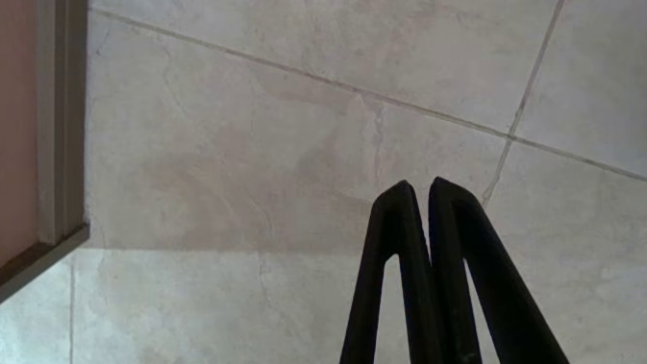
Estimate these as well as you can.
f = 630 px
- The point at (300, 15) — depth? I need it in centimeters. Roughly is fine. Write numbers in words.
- forty-two centimetres
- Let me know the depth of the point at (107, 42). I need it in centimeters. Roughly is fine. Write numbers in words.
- forty-six centimetres
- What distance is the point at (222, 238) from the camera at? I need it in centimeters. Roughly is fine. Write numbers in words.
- fifty centimetres
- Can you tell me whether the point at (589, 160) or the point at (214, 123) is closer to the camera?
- the point at (589, 160)
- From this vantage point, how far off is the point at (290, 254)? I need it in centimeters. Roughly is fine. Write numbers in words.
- forty-nine centimetres
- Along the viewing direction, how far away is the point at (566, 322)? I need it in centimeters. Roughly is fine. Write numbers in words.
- forty-four centimetres
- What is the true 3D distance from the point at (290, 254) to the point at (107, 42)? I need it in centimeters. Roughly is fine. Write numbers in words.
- twenty centimetres
